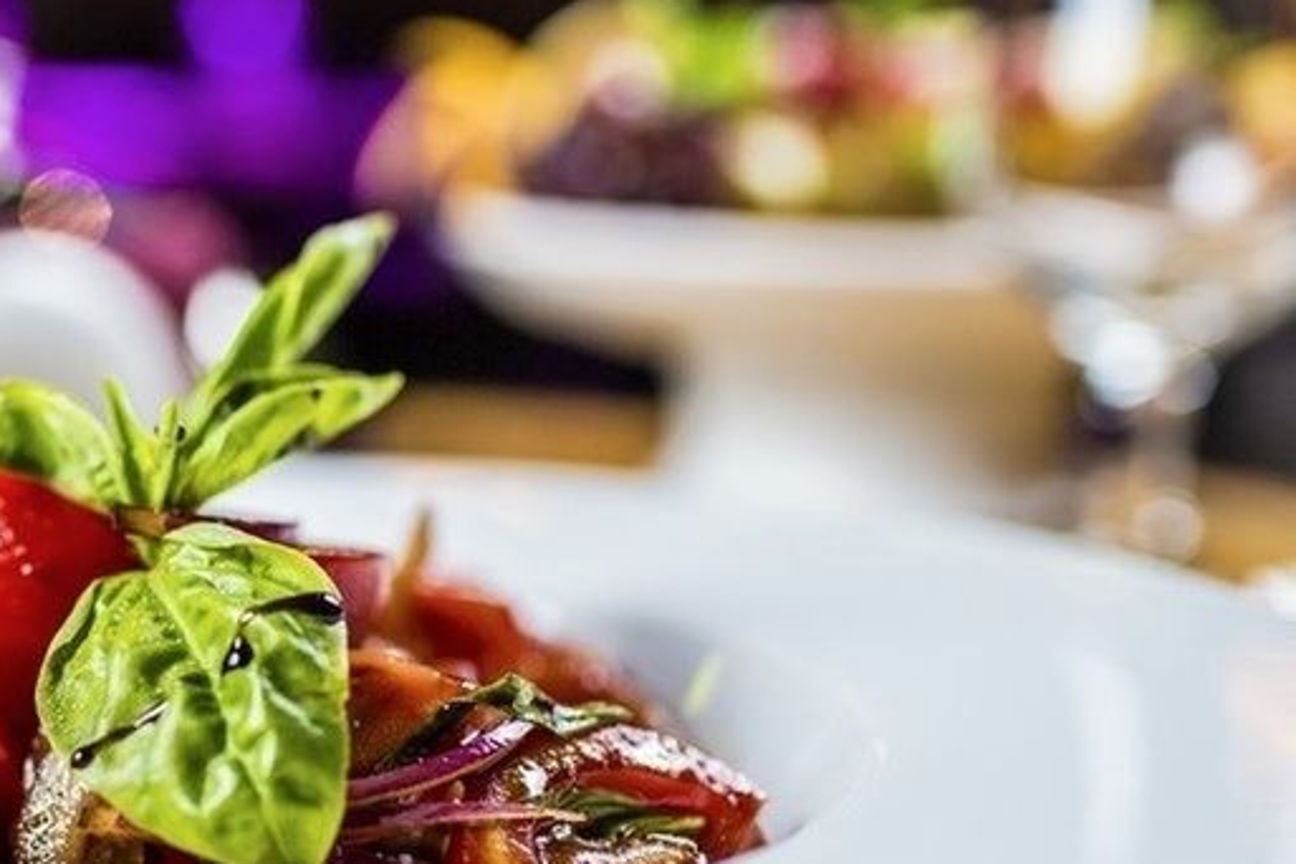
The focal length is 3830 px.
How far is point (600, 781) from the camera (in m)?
0.47
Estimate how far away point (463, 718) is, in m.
0.47
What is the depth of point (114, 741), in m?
0.43
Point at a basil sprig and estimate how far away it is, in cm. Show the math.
Location: (203, 589)
Edges: (208, 857), (264, 286)
Size in the image = √((264 − 208)² + (857 − 286)²) = 574 px
Actual size ≈ 6.5 cm
Distance = focal length × actual size / size in the image = 3830 × 6.5 / 574 = 43.4 cm
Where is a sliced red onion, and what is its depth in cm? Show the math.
Location: (445, 817)
Edges: (342, 829), (567, 812)
Size in the image = √((567 − 342)² + (829 − 812)²) = 226 px
Actual size ≈ 2.7 cm
Distance = focal length × actual size / size in the image = 3830 × 2.7 / 226 = 45.8 cm
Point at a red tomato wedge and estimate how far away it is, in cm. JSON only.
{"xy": [600, 862], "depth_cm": 45.5}
